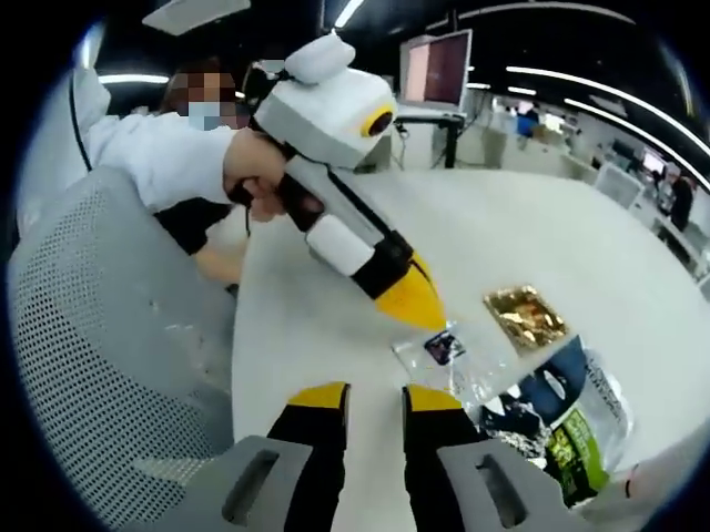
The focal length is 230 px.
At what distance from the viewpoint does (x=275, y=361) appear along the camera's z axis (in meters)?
0.144

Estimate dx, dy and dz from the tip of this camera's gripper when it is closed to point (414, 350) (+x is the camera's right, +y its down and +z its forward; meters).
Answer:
(0.019, -0.005, 0.022)

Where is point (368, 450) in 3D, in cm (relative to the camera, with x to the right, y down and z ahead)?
(0.0, 9.5, 10.2)

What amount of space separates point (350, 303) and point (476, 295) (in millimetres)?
107

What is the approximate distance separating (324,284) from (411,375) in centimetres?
10.7

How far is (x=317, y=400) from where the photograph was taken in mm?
89

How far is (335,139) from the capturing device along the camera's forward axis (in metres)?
0.110

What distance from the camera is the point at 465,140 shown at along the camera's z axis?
279.6 centimetres

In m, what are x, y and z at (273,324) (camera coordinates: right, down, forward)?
(-0.075, 0.037, 0.169)

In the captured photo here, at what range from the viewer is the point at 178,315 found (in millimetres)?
128

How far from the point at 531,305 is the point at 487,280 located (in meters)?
0.049

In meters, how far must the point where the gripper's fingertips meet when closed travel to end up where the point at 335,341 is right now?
0.047

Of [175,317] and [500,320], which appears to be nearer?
[175,317]

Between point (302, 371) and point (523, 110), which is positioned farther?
point (523, 110)

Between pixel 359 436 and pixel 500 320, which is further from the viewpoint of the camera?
pixel 500 320

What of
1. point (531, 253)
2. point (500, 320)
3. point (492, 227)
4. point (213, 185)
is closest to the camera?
point (213, 185)

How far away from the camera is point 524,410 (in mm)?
104

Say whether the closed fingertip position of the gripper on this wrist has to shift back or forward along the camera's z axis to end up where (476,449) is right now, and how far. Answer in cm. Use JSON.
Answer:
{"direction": "back", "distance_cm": 7.8}

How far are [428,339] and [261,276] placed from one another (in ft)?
0.534

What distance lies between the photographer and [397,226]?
272 mm

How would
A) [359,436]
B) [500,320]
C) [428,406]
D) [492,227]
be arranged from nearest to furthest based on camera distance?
1. [428,406]
2. [359,436]
3. [500,320]
4. [492,227]

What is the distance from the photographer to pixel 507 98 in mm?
2767

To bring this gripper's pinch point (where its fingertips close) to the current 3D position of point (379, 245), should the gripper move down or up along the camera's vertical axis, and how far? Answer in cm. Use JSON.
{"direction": "up", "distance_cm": 7.2}

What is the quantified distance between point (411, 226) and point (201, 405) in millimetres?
272

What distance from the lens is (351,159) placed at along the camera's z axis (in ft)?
0.487

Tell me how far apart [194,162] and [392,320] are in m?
0.185

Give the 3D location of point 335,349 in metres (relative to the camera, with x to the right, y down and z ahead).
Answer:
(-0.023, 0.050, 0.153)
